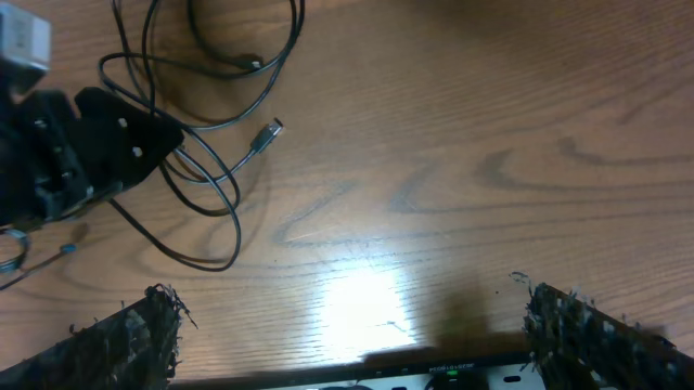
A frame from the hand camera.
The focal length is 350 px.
Side of the small plug located at (273, 128) with respect to the end effector: left or right?
left

Measured only along the gripper's pointing direction, how far away from the fingertips is the small plug located at (273, 128)? Round it.
about 0.30 metres

